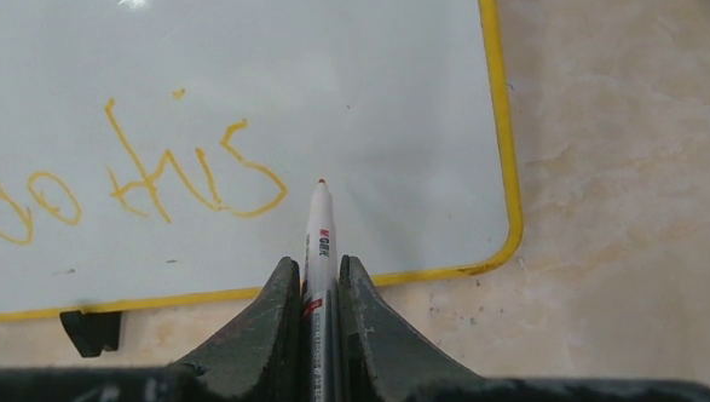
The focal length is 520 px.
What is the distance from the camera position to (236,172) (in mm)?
235

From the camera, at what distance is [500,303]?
0.270 meters

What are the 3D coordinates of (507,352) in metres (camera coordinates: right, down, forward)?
(0.075, 0.075, 0.260)

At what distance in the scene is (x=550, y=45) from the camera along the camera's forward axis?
12.65 inches

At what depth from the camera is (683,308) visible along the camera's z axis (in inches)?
9.84

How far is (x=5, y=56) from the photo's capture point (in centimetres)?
22.2

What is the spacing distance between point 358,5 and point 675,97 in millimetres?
203

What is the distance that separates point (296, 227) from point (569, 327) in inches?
5.57

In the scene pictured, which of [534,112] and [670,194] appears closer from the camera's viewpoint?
[670,194]

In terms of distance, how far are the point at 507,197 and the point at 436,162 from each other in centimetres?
3.4

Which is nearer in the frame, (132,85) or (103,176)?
(132,85)

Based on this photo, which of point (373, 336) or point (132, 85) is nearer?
point (373, 336)

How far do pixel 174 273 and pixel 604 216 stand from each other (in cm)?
22.6

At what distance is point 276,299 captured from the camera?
4.29 inches

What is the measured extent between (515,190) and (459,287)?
0.258 ft

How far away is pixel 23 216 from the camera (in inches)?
10.57

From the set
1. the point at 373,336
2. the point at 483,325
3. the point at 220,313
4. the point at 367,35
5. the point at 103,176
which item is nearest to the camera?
the point at 373,336

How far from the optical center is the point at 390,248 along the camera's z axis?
9.56 inches

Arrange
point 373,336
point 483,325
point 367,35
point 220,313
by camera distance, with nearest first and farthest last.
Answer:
1. point 373,336
2. point 367,35
3. point 483,325
4. point 220,313

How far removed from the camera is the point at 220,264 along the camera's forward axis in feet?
0.865

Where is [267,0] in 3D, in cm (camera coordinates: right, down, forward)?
(-3.3, -7.5, 19.3)

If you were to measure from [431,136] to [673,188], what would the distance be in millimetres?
148

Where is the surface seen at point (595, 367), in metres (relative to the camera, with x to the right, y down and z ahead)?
(0.113, 0.078, 0.249)
